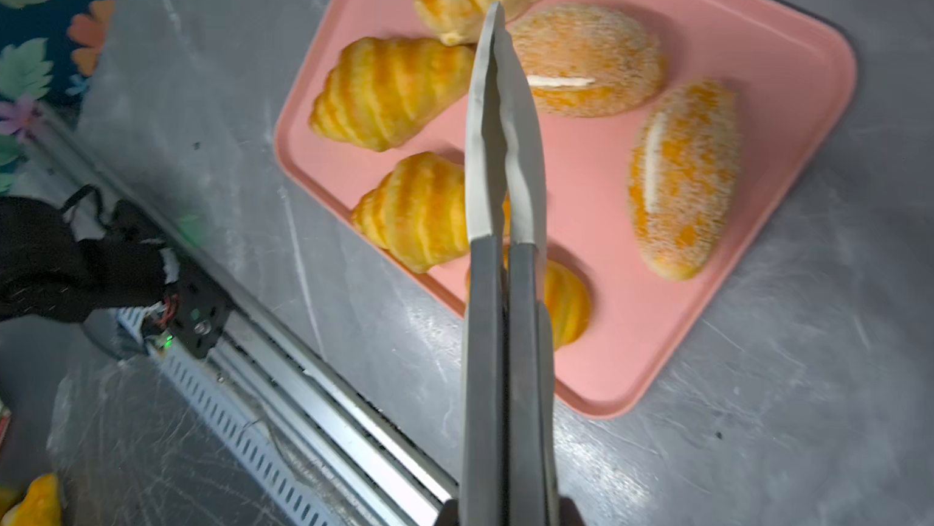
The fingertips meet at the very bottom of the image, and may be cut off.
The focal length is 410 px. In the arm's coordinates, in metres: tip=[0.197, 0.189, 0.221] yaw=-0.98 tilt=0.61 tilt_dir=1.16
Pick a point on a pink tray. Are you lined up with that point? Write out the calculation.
Pink tray: at (731, 35)
Where the gripper would land if it went straight down: (501, 519)
Gap right in the picture ≈ 0.080 m
Gap up in the picture ≈ 0.206 m
Picture right, in the arm's axes = (cos(yaw), sin(yaw)) = (cos(-0.98), sin(-0.98)) = (0.557, -0.830)
Picture up, in the arm's axes = (-sin(yaw), cos(yaw)) = (0.830, 0.557)
Move = gap right × picture right + gap up × picture up = 0.080 × (0.557, -0.830) + 0.206 × (0.830, 0.557) = (0.216, 0.048) m
Goal = tip + move = (0.197, 0.189) + (0.216, 0.048) = (0.413, 0.237) m
Length of the move = √(0.216² + 0.048²) = 0.221 m
Lined up (within 0.02 m)? 0.221 ≥ 0.02, so no
